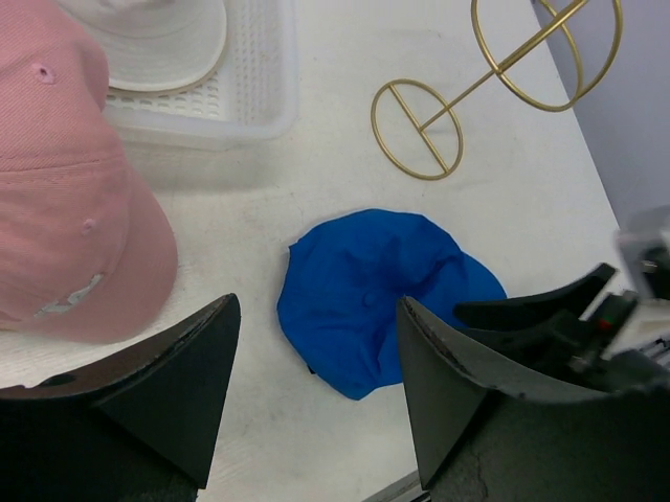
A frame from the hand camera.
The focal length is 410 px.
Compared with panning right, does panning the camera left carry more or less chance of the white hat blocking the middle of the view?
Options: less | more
more
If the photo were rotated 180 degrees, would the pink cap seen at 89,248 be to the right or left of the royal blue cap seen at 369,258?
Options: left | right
right
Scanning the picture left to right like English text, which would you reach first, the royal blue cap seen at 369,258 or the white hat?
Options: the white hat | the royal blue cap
the white hat
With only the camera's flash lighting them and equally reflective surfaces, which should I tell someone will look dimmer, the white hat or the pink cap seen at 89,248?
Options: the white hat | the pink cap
the white hat
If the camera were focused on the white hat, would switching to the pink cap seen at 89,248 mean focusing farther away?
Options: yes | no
no
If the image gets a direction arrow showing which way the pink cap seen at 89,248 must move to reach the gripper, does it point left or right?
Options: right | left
right
